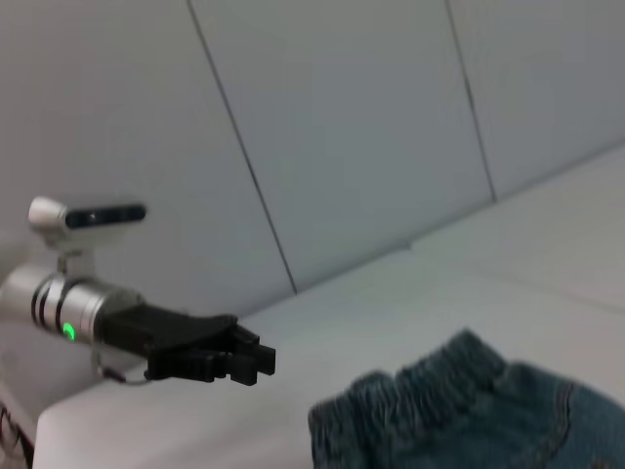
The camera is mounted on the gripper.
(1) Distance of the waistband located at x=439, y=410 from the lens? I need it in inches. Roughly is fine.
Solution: 17 inches
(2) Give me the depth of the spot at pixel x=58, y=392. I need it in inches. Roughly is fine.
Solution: 32 inches
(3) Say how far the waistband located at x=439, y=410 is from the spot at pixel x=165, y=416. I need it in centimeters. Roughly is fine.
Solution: 36 centimeters
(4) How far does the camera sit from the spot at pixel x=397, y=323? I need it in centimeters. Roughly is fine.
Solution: 69 centimeters
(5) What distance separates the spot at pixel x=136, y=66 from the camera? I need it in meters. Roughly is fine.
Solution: 0.75 meters
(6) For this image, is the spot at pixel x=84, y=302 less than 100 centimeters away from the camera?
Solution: Yes
